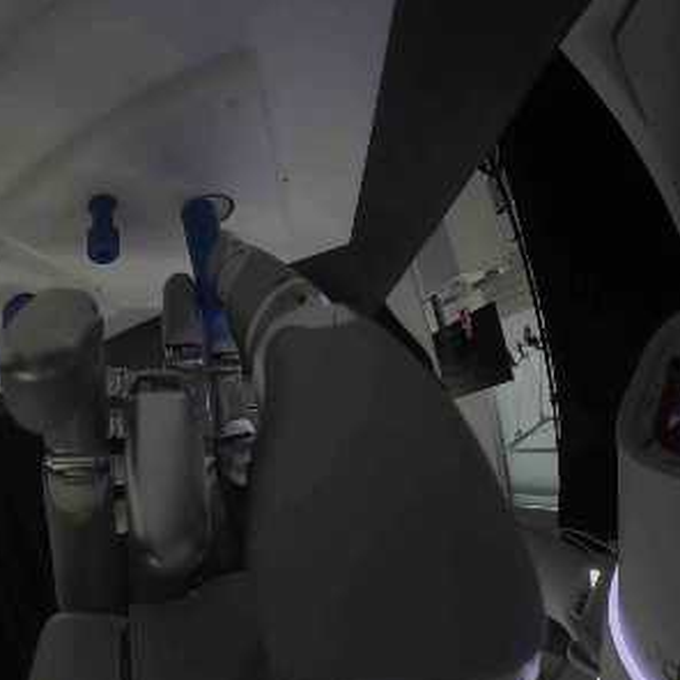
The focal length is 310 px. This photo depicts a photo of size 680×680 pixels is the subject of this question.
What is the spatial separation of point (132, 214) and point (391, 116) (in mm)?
124

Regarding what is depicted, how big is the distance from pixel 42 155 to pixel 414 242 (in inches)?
11.61

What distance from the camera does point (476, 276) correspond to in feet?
5.284

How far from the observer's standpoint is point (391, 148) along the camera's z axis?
15.6 centimetres

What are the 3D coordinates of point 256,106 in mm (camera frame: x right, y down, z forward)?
(-28, -69, 99)

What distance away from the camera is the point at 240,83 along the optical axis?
3.45 inches

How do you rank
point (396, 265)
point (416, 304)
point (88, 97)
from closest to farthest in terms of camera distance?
point (88, 97) → point (396, 265) → point (416, 304)

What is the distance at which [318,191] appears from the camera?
16.9cm

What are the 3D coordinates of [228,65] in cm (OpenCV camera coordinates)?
(-3.2, -7.1, 8.0)

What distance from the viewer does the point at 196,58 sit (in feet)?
0.237

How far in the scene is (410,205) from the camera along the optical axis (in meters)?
0.227

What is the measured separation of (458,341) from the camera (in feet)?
5.825

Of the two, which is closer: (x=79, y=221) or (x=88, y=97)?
(x=88, y=97)

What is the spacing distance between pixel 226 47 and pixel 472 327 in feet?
5.971

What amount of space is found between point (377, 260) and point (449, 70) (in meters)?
0.203

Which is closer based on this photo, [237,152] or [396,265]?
[237,152]

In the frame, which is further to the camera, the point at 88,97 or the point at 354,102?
the point at 354,102

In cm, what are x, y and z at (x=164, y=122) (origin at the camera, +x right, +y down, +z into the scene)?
(-5.7, -6.2, 8.5)

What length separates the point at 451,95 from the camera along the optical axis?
0.132 m

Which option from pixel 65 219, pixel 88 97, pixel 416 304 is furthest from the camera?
pixel 416 304

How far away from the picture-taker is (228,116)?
0.097 metres

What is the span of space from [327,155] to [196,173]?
63mm

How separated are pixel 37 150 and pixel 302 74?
9.3 cm
